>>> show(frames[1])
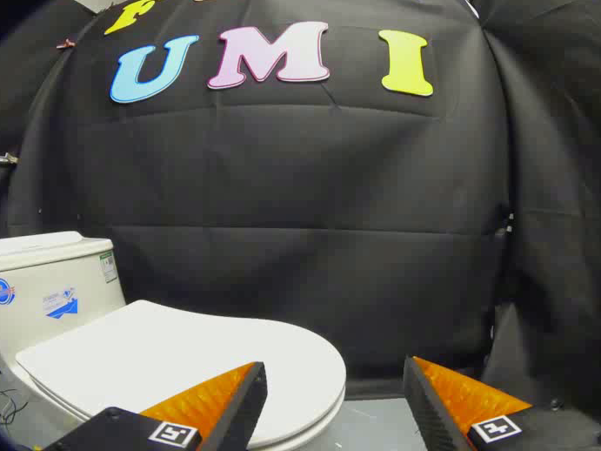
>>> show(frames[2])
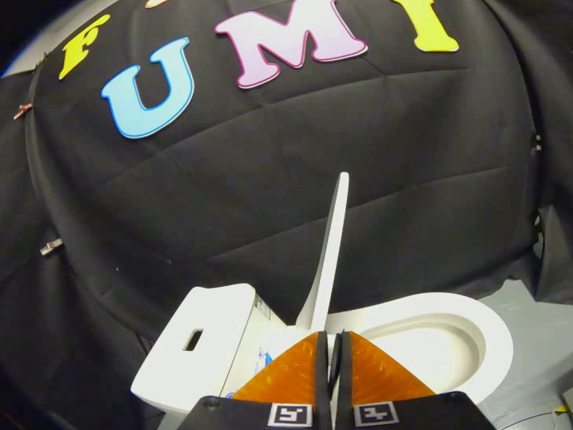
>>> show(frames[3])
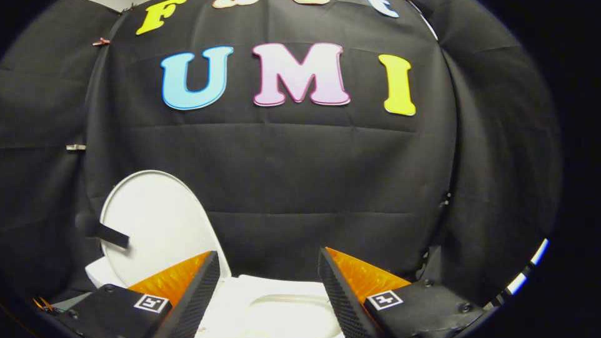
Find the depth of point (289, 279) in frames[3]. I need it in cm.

80.9

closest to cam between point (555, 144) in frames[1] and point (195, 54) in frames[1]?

point (555, 144) in frames[1]

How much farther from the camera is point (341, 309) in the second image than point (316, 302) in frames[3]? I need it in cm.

35.6

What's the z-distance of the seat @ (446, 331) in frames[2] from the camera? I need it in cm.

44.8

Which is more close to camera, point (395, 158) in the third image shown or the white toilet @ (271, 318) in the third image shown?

white toilet @ (271, 318) in the third image shown

